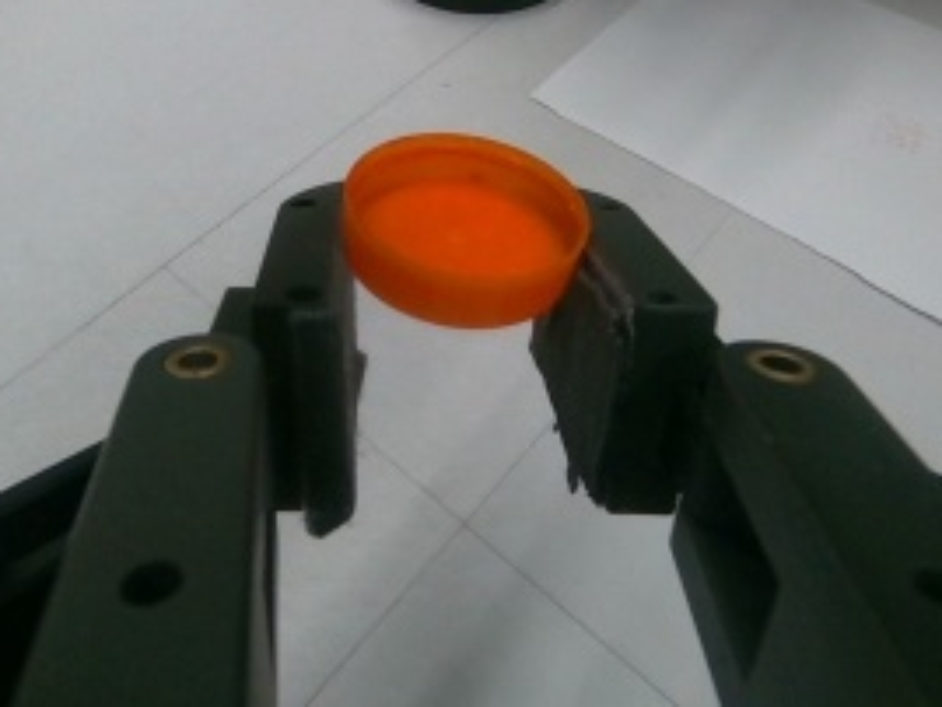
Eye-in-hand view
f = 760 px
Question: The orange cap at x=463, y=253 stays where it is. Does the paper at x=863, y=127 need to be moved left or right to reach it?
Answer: Left

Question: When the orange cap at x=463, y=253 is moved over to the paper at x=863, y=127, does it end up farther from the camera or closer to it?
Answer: Farther

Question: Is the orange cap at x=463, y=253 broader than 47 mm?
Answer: No

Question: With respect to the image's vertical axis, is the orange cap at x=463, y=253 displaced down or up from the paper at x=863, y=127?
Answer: Down

